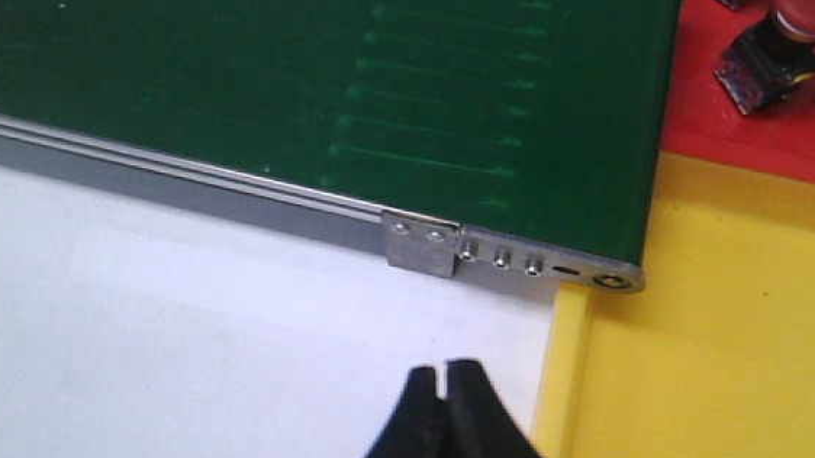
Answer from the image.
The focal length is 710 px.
Give the vertical distance between the gripper's pointing direction and the long green conveyor belt in the hand-mounted camera view.
=> 0.017 meters up in the wrist view.
Measure how far the yellow tray seen at column 722, row 409 is from the gripper's fingertips.
=> The yellow tray seen at column 722, row 409 is 0.264 meters away.
Which direction and how far sideways to align the fingertips with the metal bracket seen at column 419, row 242?
=> It comes to 0.013 meters left.
Measure the sideways offset of the red tray seen at column 786, row 139 from the jaws.
=> It's 0.184 meters right.
